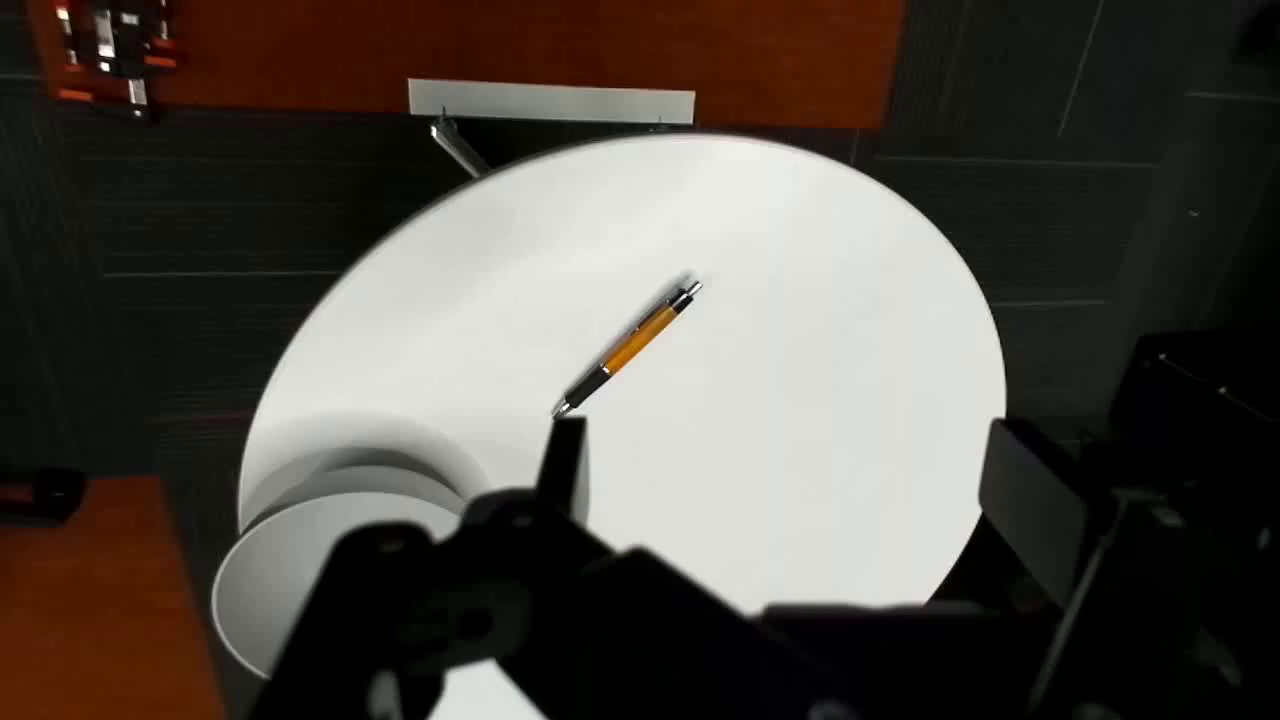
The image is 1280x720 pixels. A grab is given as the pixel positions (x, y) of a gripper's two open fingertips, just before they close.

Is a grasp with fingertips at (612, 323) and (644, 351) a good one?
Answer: Yes

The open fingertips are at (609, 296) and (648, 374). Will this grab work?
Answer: Yes

